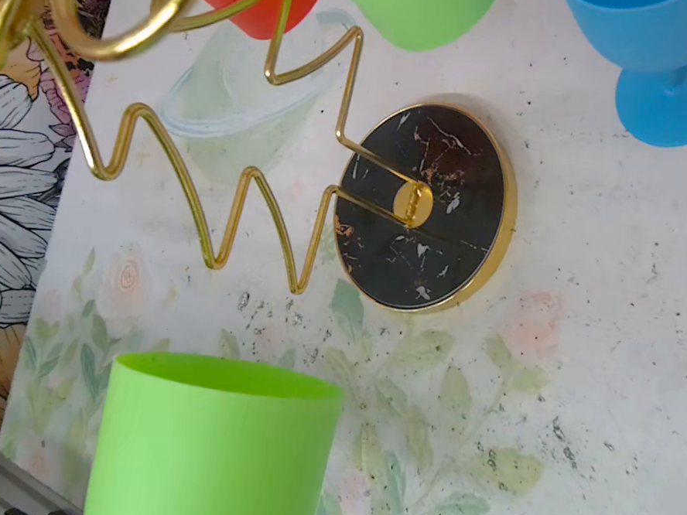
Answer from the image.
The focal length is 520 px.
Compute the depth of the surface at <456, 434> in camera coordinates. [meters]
Roughly 0.37 m from the viewpoint.
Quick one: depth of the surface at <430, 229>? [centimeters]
It's about 39 cm away.
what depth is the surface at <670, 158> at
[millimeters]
The surface at <670, 158> sits about 305 mm away.
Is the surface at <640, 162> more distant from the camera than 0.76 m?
nope
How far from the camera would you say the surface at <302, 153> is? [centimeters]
Its depth is about 51 cm.
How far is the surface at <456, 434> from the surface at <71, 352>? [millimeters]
About 500 mm, straight-line.
